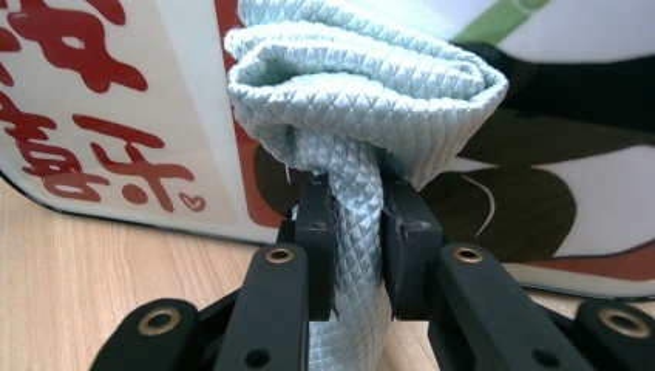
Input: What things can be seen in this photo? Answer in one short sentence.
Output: A black gripper, a pale blue textured cloth, a panel with red writing and a cartoon-like picture, and a light wood surface are in view.
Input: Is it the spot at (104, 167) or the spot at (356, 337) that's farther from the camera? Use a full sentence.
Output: Of the spot at (104, 167) and the spot at (356, 337), the more remote from the camera is the spot at (104, 167).
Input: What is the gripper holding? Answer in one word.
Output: Cloth
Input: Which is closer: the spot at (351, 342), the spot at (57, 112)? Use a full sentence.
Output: Of the spot at (351, 342) and the spot at (57, 112), the camera is closer to the spot at (351, 342).
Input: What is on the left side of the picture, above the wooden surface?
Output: It is part of a white panel with red Chinese characters and a small heart on it.
